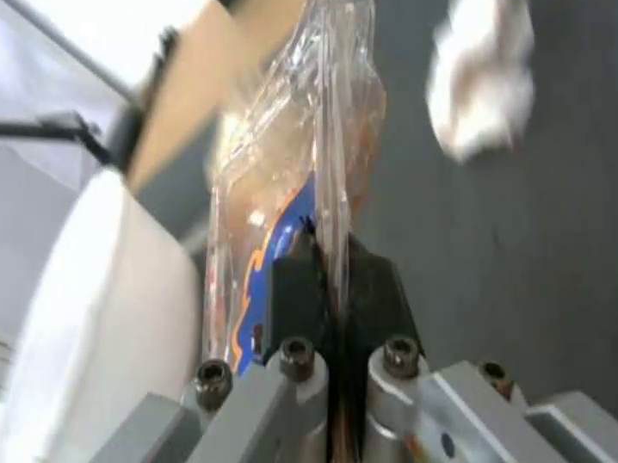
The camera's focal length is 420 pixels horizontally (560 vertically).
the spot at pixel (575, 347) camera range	6.3 in.
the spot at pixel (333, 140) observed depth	4.9 in.
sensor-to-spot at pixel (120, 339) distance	11.1 in.
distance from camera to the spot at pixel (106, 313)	10.8 in.
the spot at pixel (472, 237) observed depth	8.0 in.
